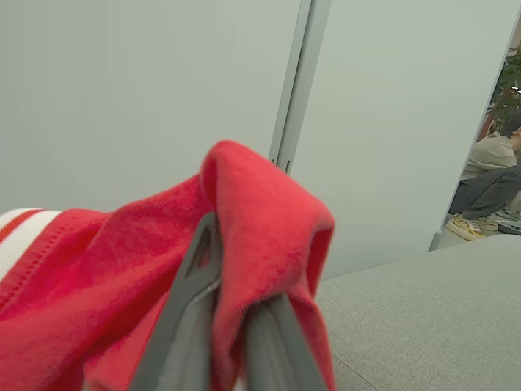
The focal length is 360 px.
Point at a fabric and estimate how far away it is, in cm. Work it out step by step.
Pixel: (487, 192)
Edges: (486, 172), (493, 212)
Span in the image = √((493 - 486)² + (212 - 172)²) = 41 px
Real span ≈ 23.7 cm
Distance = focal length · real span / span in the image = 360 · 23.7 / 41 = 208.1 cm
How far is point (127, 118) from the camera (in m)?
0.56
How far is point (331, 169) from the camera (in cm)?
89.9
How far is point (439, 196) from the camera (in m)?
1.31
